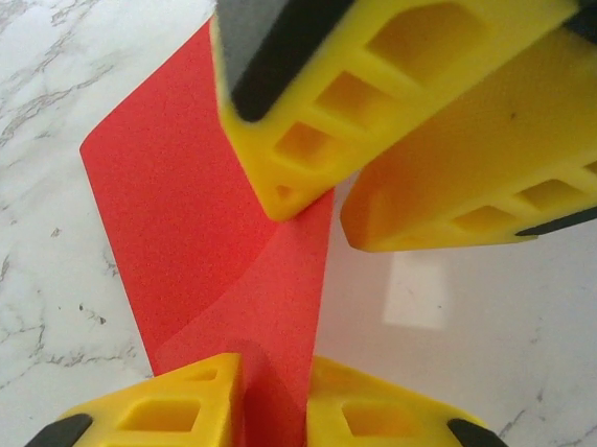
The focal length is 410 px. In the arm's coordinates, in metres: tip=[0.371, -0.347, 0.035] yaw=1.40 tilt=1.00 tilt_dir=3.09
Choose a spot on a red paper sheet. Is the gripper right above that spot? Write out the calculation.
Red paper sheet: pixel (219, 279)
Where the gripper would land: (269, 376)
Error right in the image ~ -0.019 m
Error up in the image ~ 0.032 m
Image right, in the arm's axes = (cos(yaw), sin(yaw)) = (cos(1.40), sin(1.40)) = (0.170, 0.985)
Image up, in the arm's axes = (-sin(yaw), cos(yaw)) = (-0.985, 0.170)
Move = error right * image right + error up * image up = -0.019 * (0.170, 0.985) + 0.032 * (-0.985, 0.170) = (-0.035, -0.013) m
New position = tip + move = (0.371, -0.347) + (-0.035, -0.013) = (0.336, -0.360) m
Length of the move = sqrt((-0.035)**2 + (-0.013)**2) = 0.037 m
Lined up (within 0.02 m)? 0.037 >= 0.02, so no
